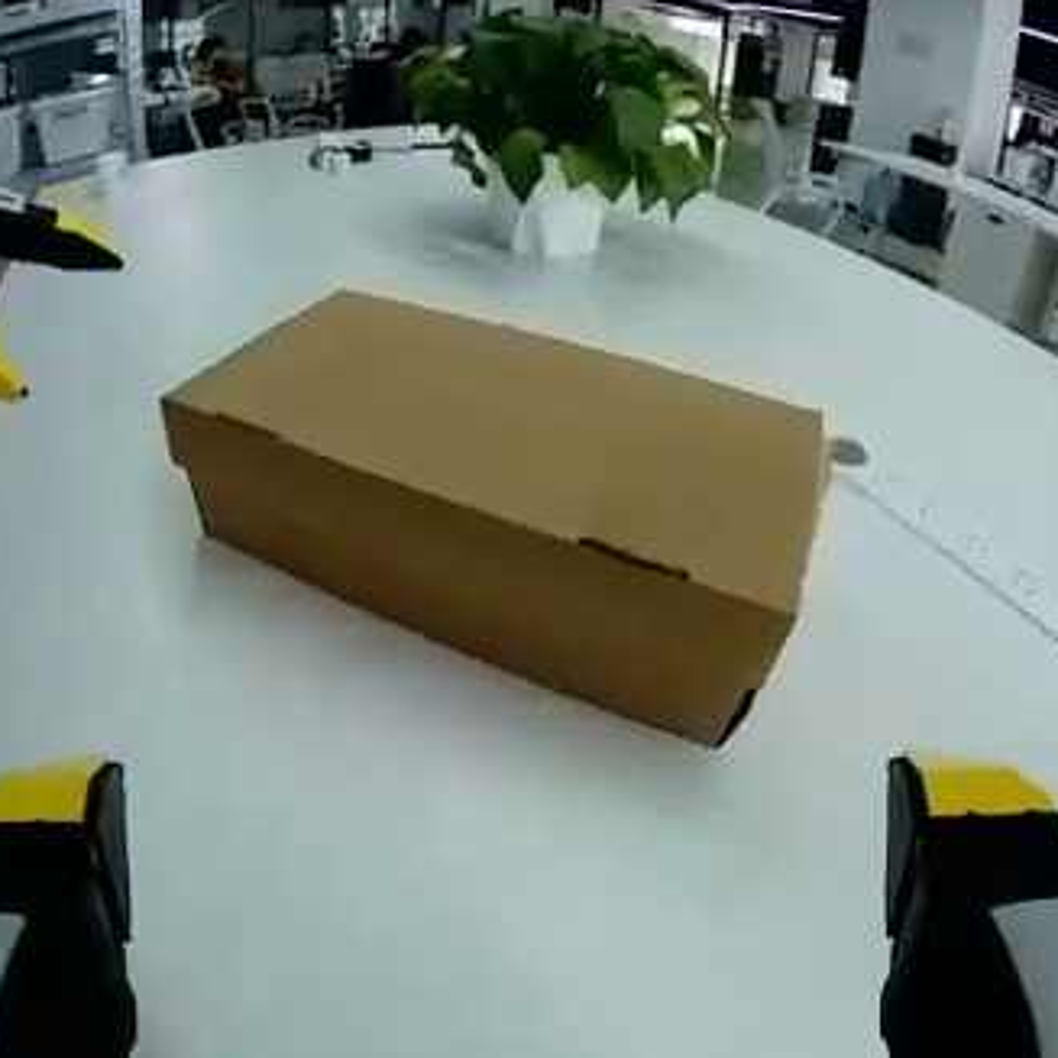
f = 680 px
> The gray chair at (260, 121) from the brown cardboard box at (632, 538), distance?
Around 231.3 in, point to point.
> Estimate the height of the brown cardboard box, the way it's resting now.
Its top is 3.7 in up.
